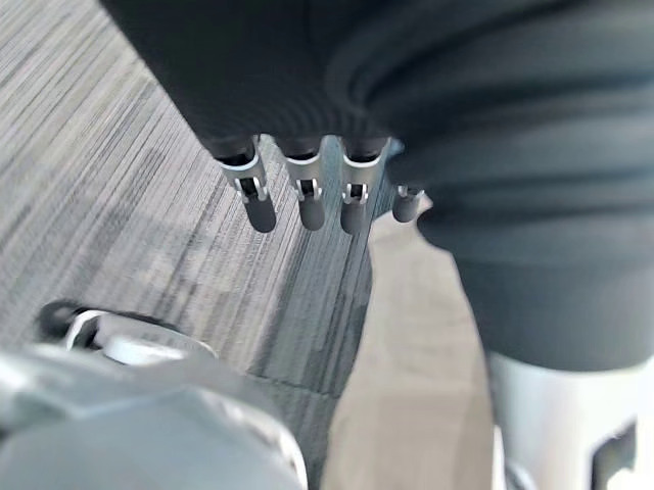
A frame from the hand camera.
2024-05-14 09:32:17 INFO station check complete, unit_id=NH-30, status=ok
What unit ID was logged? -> The logged unit ID was NH-30.
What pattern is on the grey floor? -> The grey floor has a pattern of thin, uneven streaks.
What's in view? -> In view are a black robot hand with metal-jointed fingers, blurry white and grey robot parts, a beige surface and a grey floor.
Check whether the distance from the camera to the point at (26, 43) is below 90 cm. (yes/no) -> Yes.
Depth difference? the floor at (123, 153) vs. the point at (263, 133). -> Approx. 44.8 cm.
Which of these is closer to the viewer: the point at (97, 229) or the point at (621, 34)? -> The point at (621, 34).
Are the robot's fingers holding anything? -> No, the visible fingers appear empty.
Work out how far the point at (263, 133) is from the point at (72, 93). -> Approx. 66.0 cm.
